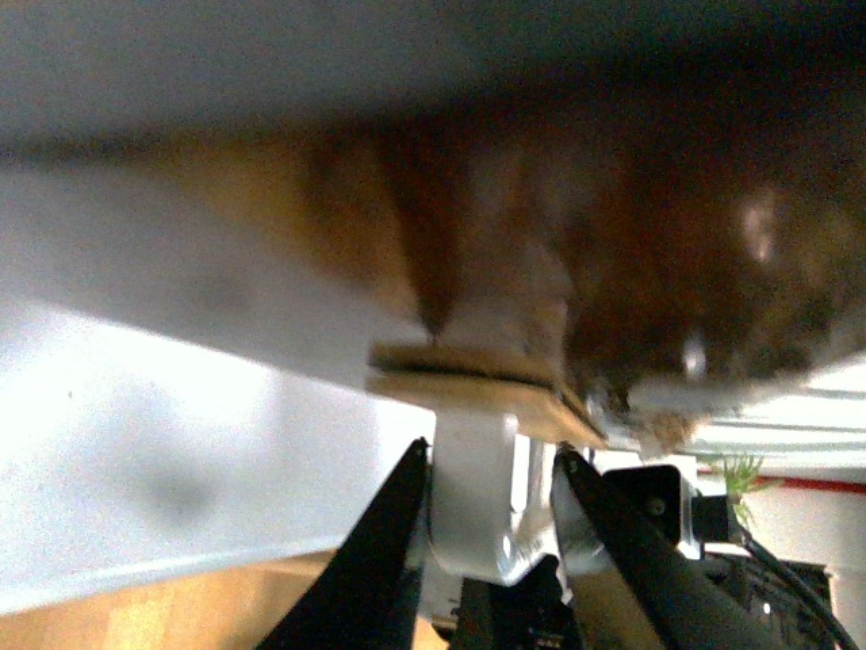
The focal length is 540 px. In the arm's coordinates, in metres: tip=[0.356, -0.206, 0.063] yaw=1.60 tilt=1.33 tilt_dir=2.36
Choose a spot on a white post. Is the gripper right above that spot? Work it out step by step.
White post: pixel (475, 488)
Where the gripper would land: (479, 446)
Offset right in the picture ≈ -0.017 m
Offset up in the picture ≈ -0.007 m
Picture right, in the arm's axes = (cos(yaw), sin(yaw)) = (cos(1.60), sin(1.60)) = (-0.029, 1.000)
Picture up, in the arm's axes = (-sin(yaw), cos(yaw)) = (-1.000, -0.029)
Move = offset right × picture right + offset up × picture up = -0.017 × (-0.029, 1.000) + (-0.007) × (-1.000, -0.029) = (0.007, -0.017) m
New position = tip + move = (0.356, -0.206) + (0.007, -0.017) = (0.363, -0.223) m
Length of the move = √(0.007² + (-0.017)²) = 0.018 m
Lined up (within 0.02 m)? 0.018 < 0.02, so yes
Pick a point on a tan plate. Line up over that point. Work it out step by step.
Tan plate: pixel (475, 385)
Where the gripper would land: (479, 446)
Offset right in the picture ≈ -0.020 m
Offset up in the picture ≈ 0.009 m
Picture right, in the arm's axes = (cos(yaw), sin(yaw)) = (cos(1.60), sin(1.60)) = (-0.029, 1.000)
Picture up, in the arm's axes = (-sin(yaw), cos(yaw)) = (-1.000, -0.029)
Move = offset right × picture right + offset up × picture up = -0.020 × (-0.029, 1.000) + 0.009 × (-1.000, -0.029) = (-0.008, -0.020) m
New position = tip + move = (0.356, -0.206) + (-0.008, -0.020) = (0.348, -0.226) m
Length of the move = √((-0.008)² + (-0.020)²) = 0.022 m
Already lined up (within 0.02 m)? 0.022 ≥ 0.02, so no
